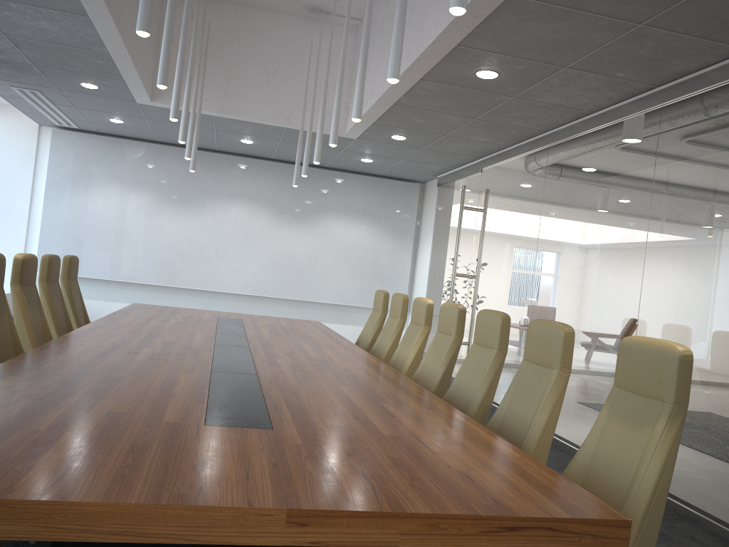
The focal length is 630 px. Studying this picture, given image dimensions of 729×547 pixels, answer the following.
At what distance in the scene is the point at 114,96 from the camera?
27.1ft

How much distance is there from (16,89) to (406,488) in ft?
28.4

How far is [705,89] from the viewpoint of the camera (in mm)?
5078

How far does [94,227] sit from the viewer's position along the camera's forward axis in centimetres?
1094

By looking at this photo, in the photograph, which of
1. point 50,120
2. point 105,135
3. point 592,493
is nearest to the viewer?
point 592,493

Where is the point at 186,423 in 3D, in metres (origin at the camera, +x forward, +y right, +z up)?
(2.41, -0.68, -0.57)

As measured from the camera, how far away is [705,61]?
193 inches

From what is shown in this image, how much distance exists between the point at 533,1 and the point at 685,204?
7.04 feet

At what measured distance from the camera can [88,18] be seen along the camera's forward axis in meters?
5.52

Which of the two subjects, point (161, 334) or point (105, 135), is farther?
point (105, 135)

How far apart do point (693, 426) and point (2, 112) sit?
1121 centimetres

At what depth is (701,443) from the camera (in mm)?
4701

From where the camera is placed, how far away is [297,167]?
27.5 ft

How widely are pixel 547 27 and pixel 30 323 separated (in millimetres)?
4600

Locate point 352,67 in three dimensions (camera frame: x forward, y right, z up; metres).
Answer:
(8.84, -0.16, 2.88)

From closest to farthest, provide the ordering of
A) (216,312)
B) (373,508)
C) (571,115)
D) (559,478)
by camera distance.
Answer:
(373,508)
(559,478)
(571,115)
(216,312)

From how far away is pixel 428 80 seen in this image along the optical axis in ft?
20.2

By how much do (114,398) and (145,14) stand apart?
1.91 metres

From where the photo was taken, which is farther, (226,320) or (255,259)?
(255,259)

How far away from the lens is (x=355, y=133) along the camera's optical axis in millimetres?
8718

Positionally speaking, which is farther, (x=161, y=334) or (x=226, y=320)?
(x=226, y=320)

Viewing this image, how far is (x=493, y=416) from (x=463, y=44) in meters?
3.02

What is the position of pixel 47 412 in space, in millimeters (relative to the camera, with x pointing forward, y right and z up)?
(2348, -1180, -515)
